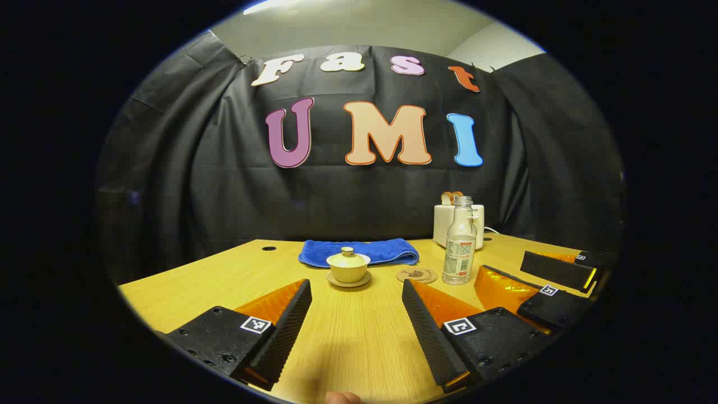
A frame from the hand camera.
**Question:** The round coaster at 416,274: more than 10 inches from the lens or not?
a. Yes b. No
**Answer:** a. Yes

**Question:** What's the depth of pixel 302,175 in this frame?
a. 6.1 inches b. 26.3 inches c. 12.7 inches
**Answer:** b. 26.3 inches

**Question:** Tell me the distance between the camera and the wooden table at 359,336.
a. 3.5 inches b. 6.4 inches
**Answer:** b. 6.4 inches

